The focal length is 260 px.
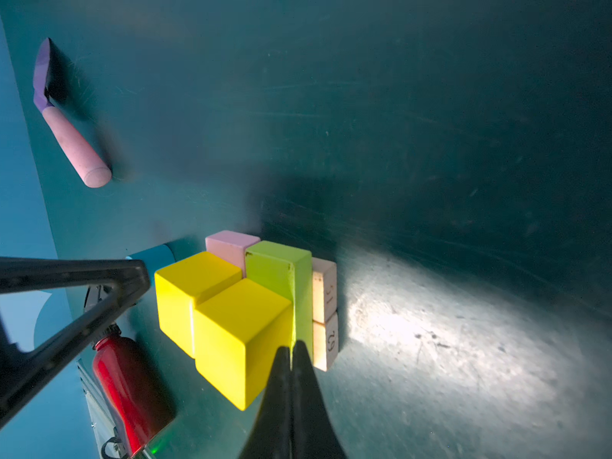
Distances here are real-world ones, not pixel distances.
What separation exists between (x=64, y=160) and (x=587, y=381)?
517mm

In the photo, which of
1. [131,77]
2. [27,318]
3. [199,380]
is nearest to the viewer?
[131,77]

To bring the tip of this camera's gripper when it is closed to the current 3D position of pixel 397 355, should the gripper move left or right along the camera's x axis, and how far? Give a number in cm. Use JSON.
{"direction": "right", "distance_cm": 5.1}

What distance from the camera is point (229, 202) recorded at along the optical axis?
0.540ft

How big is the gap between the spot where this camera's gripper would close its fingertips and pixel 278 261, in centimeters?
3.5

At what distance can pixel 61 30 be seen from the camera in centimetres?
24.9

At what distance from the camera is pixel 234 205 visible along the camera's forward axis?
0.163m

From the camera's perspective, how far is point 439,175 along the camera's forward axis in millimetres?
99

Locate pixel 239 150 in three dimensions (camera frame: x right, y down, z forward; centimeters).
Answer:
(-4.0, -4.5, 14.9)

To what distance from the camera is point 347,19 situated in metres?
0.101

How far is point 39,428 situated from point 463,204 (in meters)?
0.850

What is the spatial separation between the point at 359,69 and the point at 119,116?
9.01 inches

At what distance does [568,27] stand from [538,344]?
0.304ft

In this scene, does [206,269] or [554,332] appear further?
[206,269]

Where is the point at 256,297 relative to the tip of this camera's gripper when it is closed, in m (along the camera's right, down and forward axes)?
(-0.013, -0.016, 0.015)

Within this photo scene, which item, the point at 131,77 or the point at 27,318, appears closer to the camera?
the point at 131,77

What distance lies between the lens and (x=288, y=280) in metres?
0.112

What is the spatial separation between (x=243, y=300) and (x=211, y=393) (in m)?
0.179

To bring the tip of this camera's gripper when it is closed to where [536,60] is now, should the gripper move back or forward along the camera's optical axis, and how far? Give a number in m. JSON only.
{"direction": "back", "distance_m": 0.019}

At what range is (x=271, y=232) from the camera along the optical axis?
0.151 meters

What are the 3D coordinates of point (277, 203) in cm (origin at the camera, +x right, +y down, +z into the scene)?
(-1.6, -1.4, 14.3)

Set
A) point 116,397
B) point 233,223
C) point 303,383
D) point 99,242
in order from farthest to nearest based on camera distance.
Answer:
point 99,242
point 116,397
point 233,223
point 303,383

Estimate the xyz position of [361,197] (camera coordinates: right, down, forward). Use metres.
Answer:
(0.024, -0.014, 0.117)

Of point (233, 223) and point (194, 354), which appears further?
point (233, 223)

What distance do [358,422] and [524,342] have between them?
93 mm

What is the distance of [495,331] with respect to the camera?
10.4 cm

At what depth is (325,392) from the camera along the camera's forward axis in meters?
0.159
